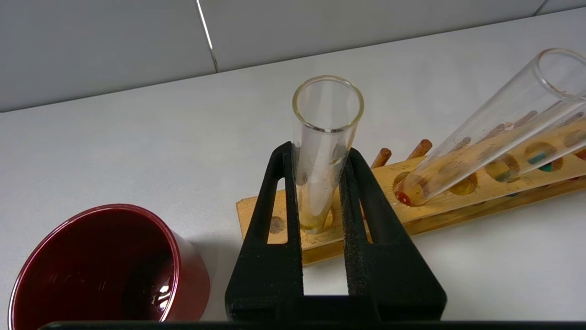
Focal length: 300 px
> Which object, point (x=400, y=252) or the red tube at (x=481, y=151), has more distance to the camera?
The red tube at (x=481, y=151) is more distant.
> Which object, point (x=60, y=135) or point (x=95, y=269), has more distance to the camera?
Point (x=60, y=135) is more distant.
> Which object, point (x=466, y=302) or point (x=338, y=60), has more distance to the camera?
Point (x=338, y=60) is more distant.
